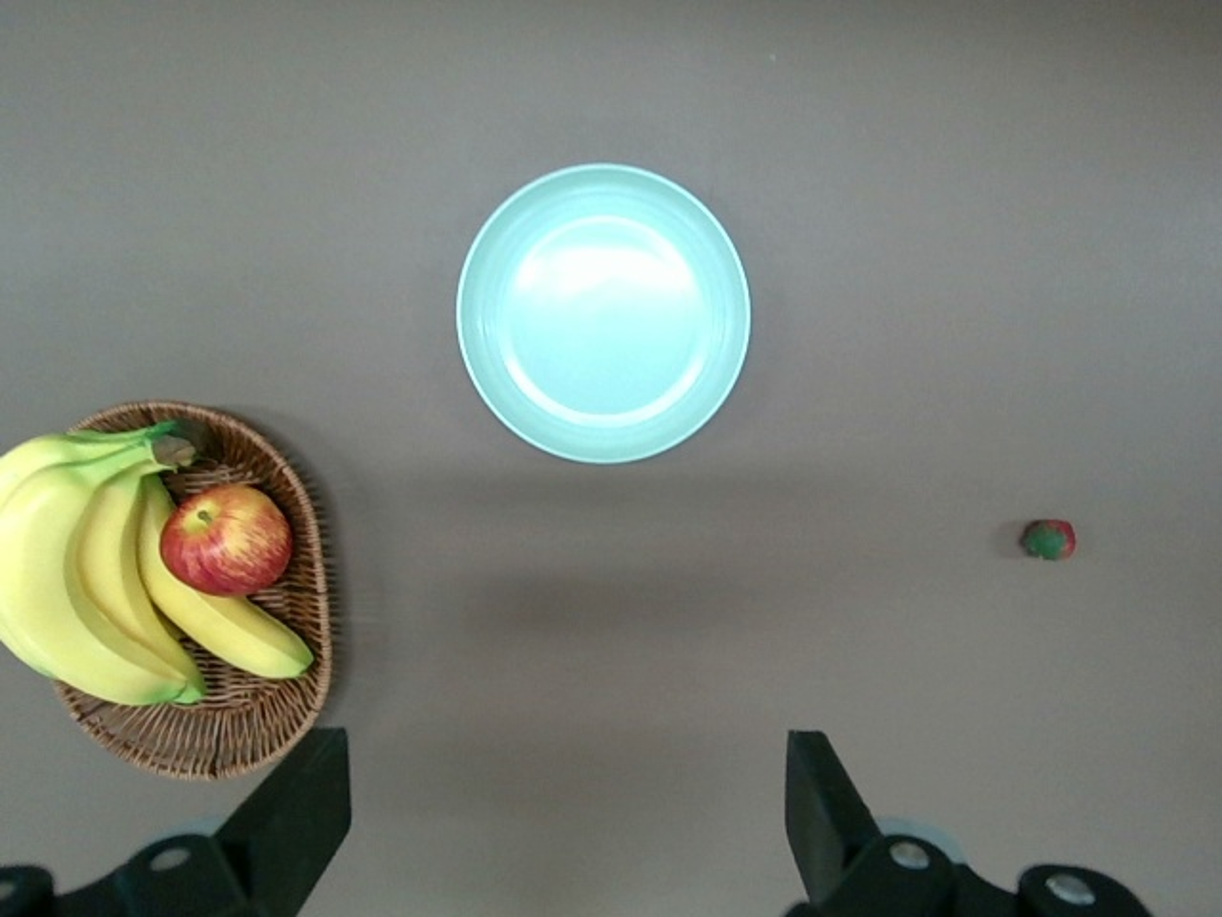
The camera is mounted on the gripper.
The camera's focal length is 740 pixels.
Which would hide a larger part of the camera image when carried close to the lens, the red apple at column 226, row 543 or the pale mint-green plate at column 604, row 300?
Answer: the pale mint-green plate
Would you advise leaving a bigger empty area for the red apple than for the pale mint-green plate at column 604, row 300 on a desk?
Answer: no
